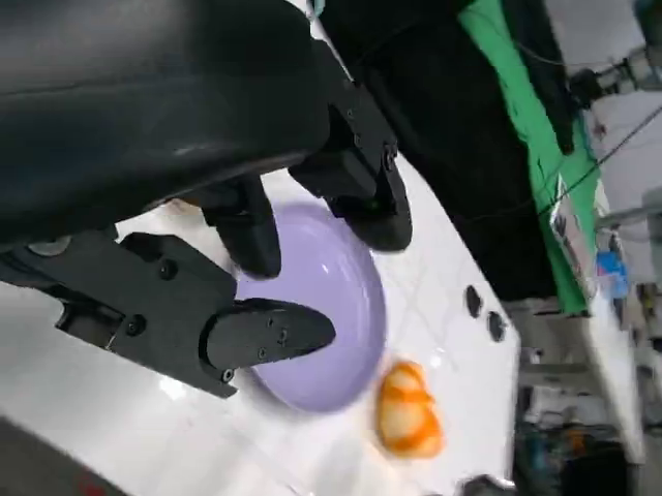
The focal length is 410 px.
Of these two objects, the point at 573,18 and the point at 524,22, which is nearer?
the point at 524,22

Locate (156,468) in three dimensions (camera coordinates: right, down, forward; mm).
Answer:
(-119, 145, 266)

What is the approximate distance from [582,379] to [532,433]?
0.240 meters

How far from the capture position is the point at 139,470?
0.258 m

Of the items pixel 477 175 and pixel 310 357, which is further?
pixel 477 175

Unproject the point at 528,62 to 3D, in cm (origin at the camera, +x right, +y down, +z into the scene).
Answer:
(45.1, -44.3, 95.1)

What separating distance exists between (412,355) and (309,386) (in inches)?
7.49

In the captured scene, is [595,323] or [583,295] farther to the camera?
[595,323]

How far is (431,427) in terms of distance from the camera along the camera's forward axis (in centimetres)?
43.6

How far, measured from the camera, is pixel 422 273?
23.18 inches

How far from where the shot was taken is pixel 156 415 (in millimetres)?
274

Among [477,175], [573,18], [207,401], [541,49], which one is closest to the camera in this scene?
[207,401]

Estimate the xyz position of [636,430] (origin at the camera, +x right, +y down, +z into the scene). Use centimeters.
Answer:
(90.6, 54.9, 121.5)

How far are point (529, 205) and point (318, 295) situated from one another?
667mm

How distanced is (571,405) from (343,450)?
253.4 centimetres

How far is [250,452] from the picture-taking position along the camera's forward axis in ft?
1.052

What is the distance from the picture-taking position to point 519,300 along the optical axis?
3.434 ft

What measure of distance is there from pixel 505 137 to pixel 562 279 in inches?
14.61

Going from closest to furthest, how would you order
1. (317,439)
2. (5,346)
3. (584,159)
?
(5,346), (317,439), (584,159)

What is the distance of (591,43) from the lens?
1508mm

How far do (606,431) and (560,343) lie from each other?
0.815m

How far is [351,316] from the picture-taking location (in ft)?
1.462

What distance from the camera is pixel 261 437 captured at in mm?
330
